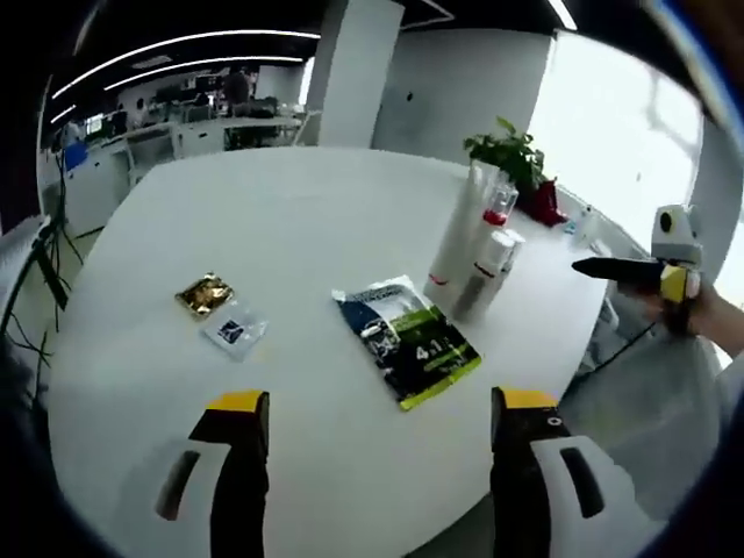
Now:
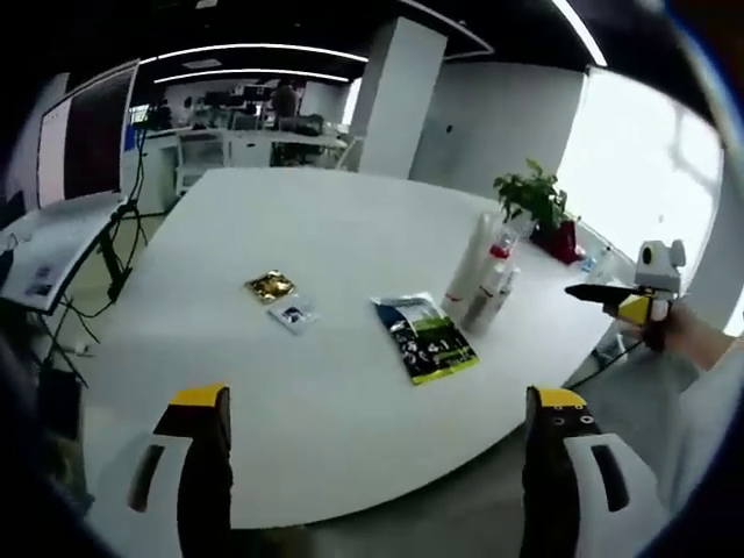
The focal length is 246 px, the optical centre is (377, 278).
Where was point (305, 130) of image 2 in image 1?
[260, 114]
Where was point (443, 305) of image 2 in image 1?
[427, 290]
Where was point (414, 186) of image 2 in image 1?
[379, 155]
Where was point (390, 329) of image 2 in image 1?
[361, 335]
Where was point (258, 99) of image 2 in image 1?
[211, 89]
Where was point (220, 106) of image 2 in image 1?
[172, 102]
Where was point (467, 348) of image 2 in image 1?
[465, 345]
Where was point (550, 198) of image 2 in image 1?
[527, 157]
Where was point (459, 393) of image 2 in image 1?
[463, 410]
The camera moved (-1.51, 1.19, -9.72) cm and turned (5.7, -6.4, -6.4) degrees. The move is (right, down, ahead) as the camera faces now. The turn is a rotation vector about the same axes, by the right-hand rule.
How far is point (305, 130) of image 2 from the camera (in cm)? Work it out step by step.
Same point in image 1: (260, 114)
Lens distortion: too large to triangulate
Depth ≈ 261.2 cm
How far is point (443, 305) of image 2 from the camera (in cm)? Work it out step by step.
Same point in image 1: (427, 290)
Lens distortion: small
With the camera's turn undone = (427, 290) rotated by (-5.7, 6.4, 6.4) degrees = (454, 323)
Parallax in y = 323 - 305 = 18 px
Pixels from centre = 323 - 278 = 45 px
Depth = (focal length × move down - pixels from centre × move ahead) / parallax = (246 × 1.19 - 45 × (-9.72)) / 18 = (292.74 - (-437.4)) / 18 = 730.14 / 18 = 40.6 cm
